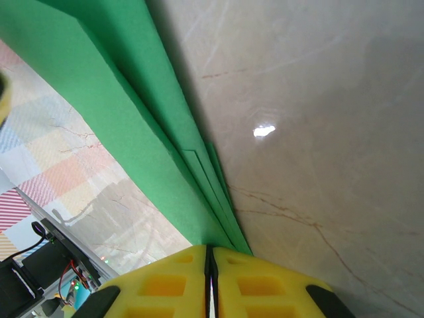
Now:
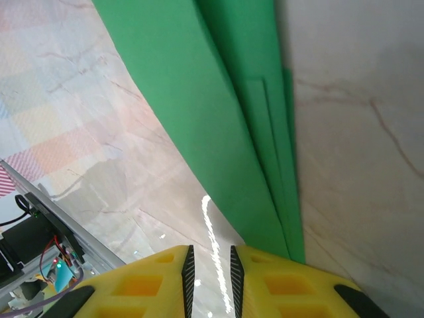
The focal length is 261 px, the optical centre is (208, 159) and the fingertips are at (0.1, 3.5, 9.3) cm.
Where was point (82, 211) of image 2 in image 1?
[93, 236]
